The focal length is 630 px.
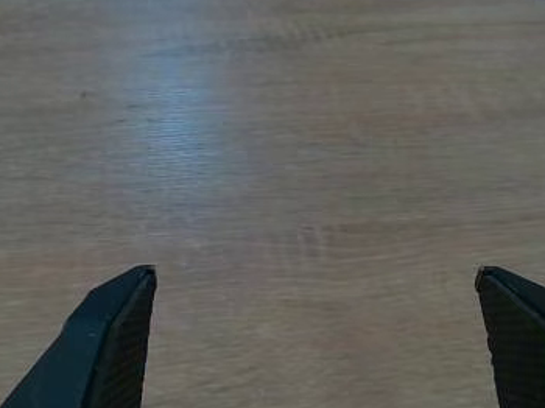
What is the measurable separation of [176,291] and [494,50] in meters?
0.259

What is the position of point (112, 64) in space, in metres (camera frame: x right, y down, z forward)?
(-0.086, -0.075, 0.338)

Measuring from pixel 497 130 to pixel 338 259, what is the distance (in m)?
0.126

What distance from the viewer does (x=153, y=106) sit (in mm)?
306

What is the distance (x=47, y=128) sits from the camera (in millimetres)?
286

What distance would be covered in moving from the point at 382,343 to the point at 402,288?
26 mm

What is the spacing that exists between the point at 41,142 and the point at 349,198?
0.137 meters

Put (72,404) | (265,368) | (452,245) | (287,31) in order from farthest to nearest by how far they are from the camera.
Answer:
(287,31), (452,245), (265,368), (72,404)

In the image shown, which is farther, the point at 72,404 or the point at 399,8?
the point at 399,8

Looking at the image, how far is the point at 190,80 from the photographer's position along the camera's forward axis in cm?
32.8

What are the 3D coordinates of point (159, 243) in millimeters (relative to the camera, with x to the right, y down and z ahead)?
(-42, 15, 230)

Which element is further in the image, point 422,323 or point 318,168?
point 318,168

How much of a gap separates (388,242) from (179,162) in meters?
0.095

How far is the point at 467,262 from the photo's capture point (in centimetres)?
23.3

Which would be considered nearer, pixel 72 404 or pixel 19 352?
pixel 72 404

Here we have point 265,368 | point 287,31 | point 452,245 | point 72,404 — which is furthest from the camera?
point 287,31

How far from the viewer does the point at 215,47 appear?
1.174ft

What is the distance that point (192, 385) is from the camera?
183 mm

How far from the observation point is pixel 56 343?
8.1 cm

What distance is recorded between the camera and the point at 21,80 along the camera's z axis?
32.0 cm

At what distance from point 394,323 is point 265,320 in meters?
0.042

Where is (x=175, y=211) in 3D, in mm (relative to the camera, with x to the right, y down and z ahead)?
(-38, 3, 245)

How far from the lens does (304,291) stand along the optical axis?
0.216 m
